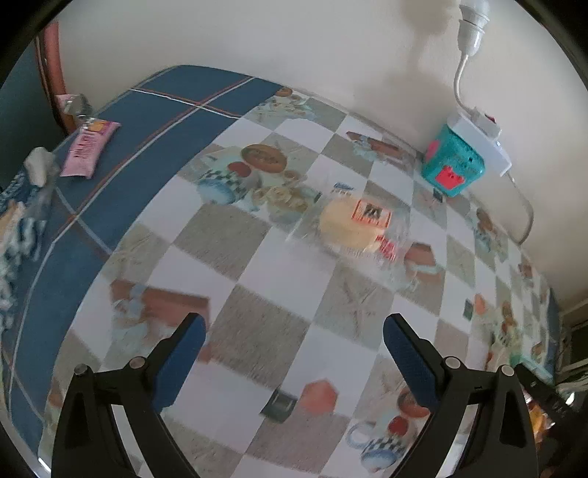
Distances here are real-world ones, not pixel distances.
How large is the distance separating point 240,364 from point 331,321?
0.263ft

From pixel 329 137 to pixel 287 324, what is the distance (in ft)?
0.81

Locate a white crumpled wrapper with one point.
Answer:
[38,165]

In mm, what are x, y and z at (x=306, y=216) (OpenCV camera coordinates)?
(13, -35, 214)

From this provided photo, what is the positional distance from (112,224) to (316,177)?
0.723 ft

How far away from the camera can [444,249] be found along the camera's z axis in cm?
24.2

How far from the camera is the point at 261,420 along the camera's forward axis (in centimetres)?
13.3

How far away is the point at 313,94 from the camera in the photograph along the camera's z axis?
1.049 ft

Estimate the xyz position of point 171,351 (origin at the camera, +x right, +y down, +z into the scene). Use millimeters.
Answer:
(-48, 39, 73)

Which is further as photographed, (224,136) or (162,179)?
(224,136)

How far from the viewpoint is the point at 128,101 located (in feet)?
0.80

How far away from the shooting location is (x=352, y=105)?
1.037ft

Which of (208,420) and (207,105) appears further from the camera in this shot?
(207,105)

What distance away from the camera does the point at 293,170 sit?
0.23 metres

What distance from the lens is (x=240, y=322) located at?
0.16 meters

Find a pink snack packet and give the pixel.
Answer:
(88, 148)

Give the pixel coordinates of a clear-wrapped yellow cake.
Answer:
(352, 224)

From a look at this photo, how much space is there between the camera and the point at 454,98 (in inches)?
8.49

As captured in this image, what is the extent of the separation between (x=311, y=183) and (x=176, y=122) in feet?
0.66

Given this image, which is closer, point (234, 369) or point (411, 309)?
point (234, 369)
